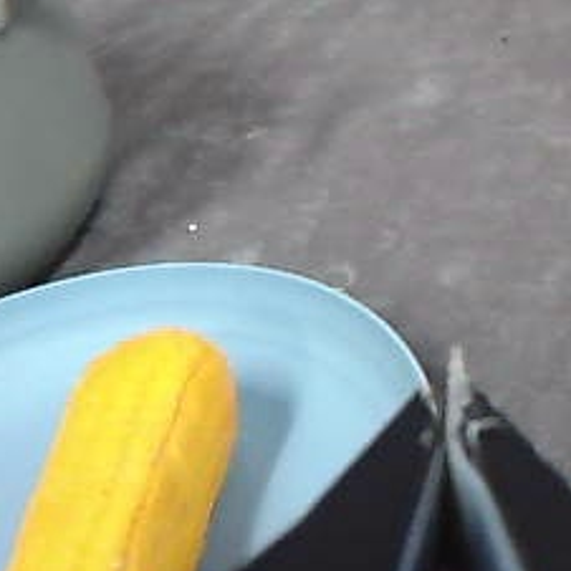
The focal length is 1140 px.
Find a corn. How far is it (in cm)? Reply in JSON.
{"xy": [117, 514], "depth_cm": 25.2}
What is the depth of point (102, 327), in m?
0.357
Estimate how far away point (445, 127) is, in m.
0.465
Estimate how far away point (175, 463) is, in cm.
27.2
